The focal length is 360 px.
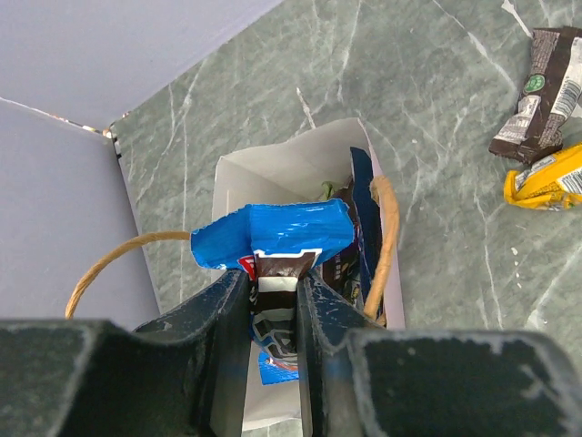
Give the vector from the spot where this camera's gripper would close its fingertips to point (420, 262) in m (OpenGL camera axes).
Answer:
(0.127, -0.022, -0.201)

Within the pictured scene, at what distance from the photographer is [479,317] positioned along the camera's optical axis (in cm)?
32.5

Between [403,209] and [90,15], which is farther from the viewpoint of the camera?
[90,15]

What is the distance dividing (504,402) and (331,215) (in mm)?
91

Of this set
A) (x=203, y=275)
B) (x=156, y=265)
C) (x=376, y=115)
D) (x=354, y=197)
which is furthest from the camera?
(x=156, y=265)

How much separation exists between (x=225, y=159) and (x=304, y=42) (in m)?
0.284

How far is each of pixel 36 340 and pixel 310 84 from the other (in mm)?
422

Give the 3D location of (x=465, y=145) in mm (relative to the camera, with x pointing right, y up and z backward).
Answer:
(171, 74, -345)

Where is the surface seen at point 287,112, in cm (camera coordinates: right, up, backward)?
(-0.3, 13.0, -42.6)

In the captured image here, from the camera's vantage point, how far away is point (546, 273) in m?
0.308

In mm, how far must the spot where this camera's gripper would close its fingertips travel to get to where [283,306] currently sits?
22

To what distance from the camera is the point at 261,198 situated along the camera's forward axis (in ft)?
0.844

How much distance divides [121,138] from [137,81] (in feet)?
0.302

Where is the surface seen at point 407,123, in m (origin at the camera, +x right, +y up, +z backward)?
(0.122, 0.101, -0.369)

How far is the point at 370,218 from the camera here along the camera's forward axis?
0.199 meters

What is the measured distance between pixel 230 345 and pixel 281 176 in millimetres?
168

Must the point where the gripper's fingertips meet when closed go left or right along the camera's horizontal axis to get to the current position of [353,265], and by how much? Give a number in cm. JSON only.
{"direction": "right", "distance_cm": 3.6}

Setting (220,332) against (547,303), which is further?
(547,303)

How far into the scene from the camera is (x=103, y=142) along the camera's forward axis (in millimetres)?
559

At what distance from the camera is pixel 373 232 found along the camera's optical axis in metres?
0.198

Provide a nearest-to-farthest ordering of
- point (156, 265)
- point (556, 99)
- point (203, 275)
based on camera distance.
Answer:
point (203, 275)
point (556, 99)
point (156, 265)

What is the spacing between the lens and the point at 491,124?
338mm

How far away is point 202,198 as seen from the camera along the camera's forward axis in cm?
46.2

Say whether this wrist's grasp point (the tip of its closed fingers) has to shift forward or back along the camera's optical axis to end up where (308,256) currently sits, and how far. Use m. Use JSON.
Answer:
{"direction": "back", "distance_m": 0.028}

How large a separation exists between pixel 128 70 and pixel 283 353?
47.0 centimetres

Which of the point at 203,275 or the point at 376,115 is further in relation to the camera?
the point at 376,115

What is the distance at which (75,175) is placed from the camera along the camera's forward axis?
0.485 m
